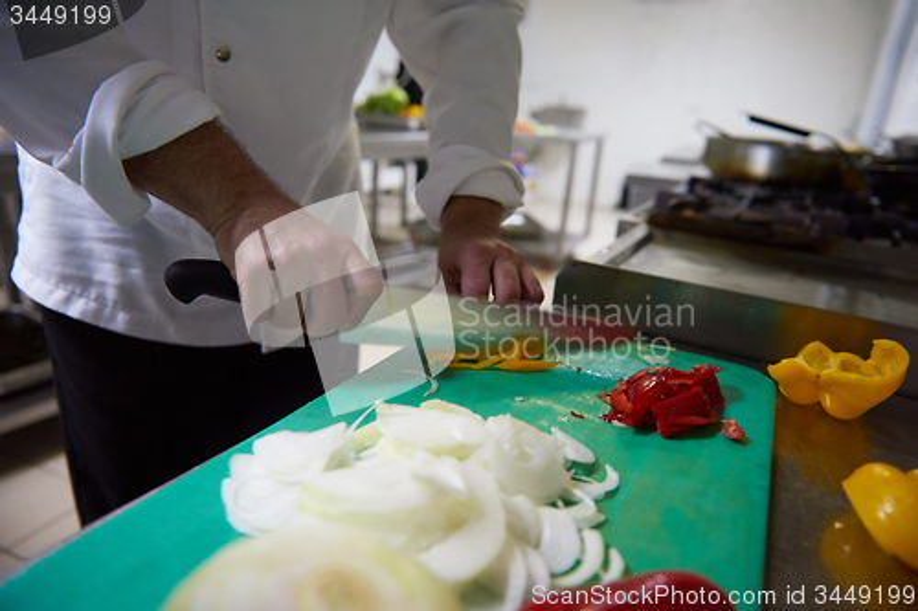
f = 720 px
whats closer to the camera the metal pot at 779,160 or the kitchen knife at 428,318 the kitchen knife
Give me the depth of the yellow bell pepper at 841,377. 484 mm
